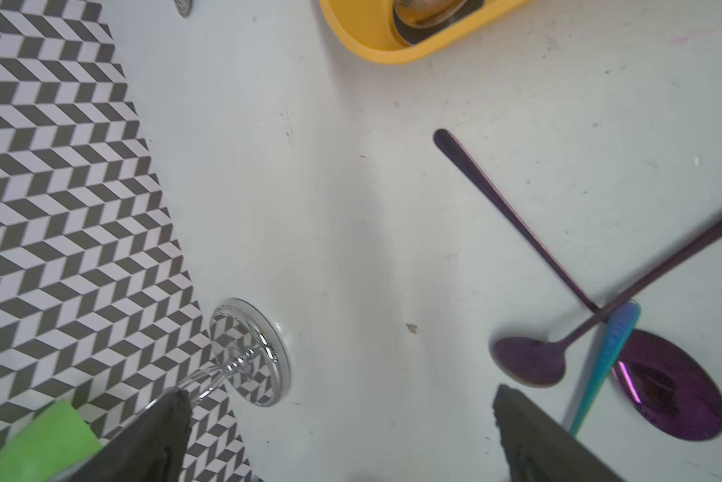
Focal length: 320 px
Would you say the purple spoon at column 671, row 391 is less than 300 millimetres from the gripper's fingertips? Yes
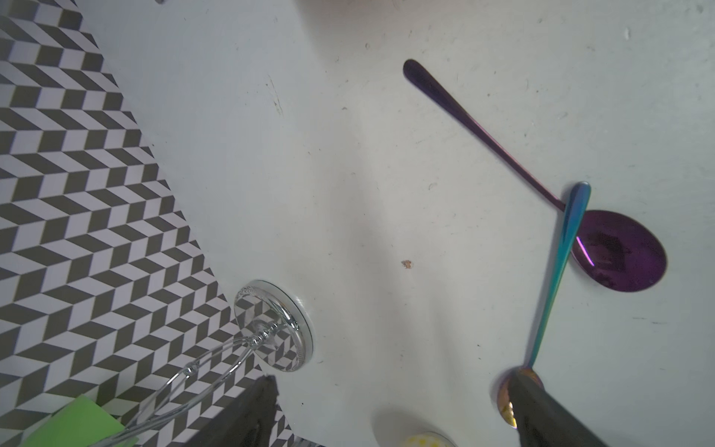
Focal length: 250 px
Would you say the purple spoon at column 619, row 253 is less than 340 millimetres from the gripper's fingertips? Yes
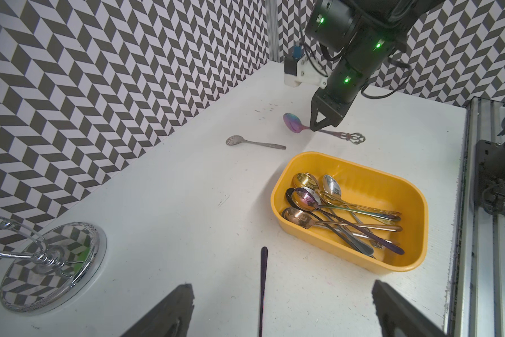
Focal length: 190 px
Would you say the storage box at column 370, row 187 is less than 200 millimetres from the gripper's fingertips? No
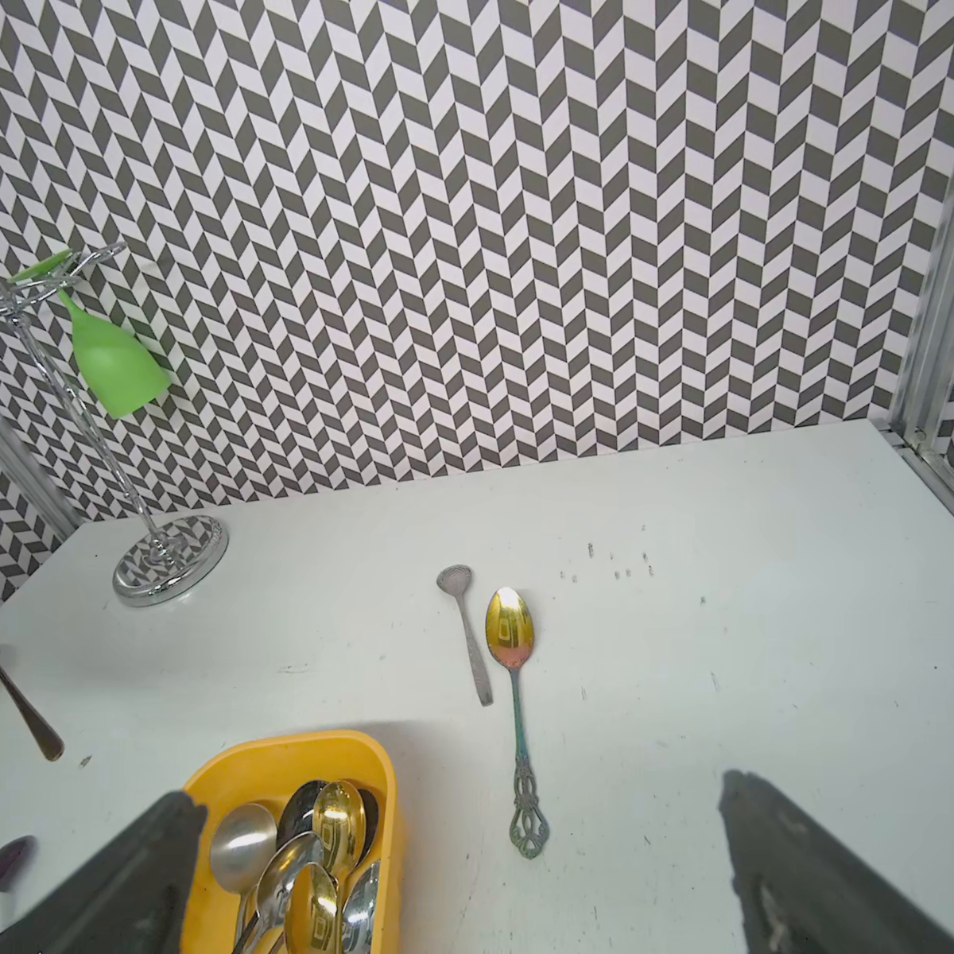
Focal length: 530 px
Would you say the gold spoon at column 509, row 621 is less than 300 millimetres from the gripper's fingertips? No
